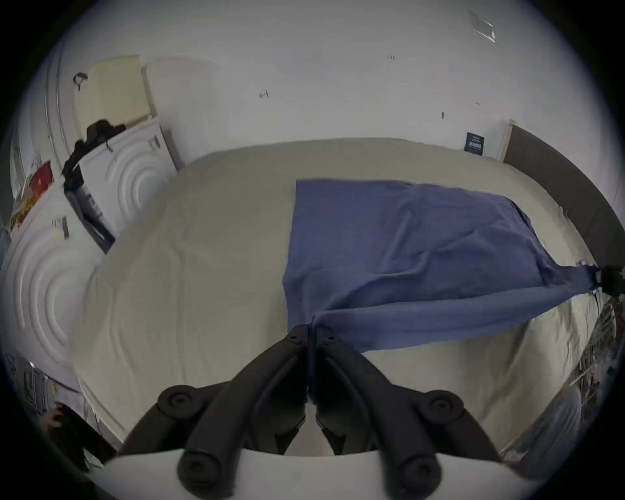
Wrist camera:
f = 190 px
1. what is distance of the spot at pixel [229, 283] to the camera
The spot at pixel [229, 283] sits about 25.5 cm away.
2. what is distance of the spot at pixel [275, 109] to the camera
The spot at pixel [275, 109] sits about 76.8 cm away.
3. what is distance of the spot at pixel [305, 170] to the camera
The spot at pixel [305, 170] sits about 49.8 cm away.
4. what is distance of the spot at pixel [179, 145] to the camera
The spot at pixel [179, 145] sits about 85.2 cm away.
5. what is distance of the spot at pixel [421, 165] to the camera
The spot at pixel [421, 165] sits about 51.1 cm away.
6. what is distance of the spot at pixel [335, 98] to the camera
The spot at pixel [335, 98] sits about 72.5 cm away.
